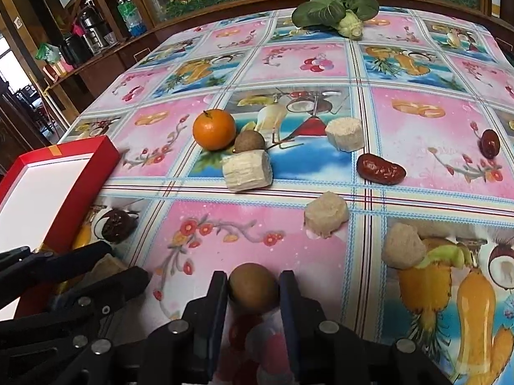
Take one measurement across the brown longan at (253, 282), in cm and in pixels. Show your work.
True size ~ 2.5 cm
Endpoints: (251, 262), (257, 313)
Apparent size = sqrt((257 - 251)**2 + (313 - 262)**2) = 51 px
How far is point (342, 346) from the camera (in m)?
0.07
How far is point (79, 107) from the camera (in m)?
1.62
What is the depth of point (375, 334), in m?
0.10
